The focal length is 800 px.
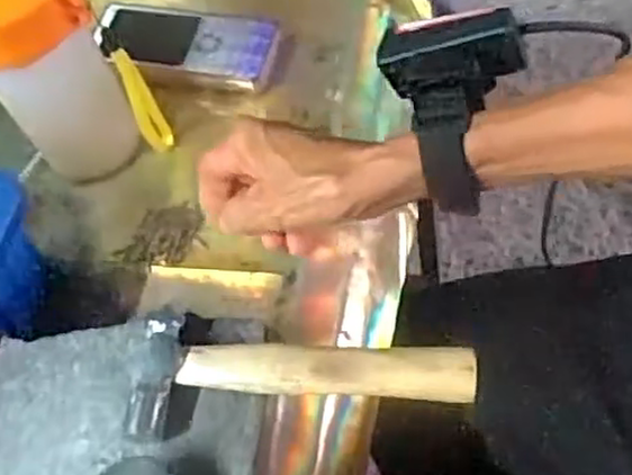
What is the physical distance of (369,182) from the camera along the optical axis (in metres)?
0.386

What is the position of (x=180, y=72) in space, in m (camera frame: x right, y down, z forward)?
(-0.085, -0.105, 0.534)

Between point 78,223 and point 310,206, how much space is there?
0.174 m

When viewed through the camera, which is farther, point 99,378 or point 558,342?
point 558,342

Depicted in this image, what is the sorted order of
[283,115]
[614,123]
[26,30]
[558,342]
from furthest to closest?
[283,115] > [558,342] > [26,30] > [614,123]

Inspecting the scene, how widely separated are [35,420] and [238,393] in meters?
0.093

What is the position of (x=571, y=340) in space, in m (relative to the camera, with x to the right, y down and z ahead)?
(0.157, 0.063, 0.475)

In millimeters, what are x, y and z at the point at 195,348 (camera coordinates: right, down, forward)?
(-53, 50, 361)

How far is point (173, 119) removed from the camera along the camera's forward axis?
0.529 m

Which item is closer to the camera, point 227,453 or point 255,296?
point 227,453

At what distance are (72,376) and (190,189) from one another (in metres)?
0.155

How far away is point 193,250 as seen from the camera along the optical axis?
48.0cm

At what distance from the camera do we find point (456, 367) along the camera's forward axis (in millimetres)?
338

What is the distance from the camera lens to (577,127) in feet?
1.153

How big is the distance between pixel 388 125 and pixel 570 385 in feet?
0.651

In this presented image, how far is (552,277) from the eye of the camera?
0.489 meters

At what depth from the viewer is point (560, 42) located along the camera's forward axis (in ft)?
3.835

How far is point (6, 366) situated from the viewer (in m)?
0.387

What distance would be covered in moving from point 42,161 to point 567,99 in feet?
1.073

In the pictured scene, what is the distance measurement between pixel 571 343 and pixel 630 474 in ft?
0.275

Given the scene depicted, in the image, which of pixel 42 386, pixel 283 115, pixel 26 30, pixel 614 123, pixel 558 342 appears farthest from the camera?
pixel 283 115

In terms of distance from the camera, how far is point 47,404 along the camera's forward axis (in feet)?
1.227
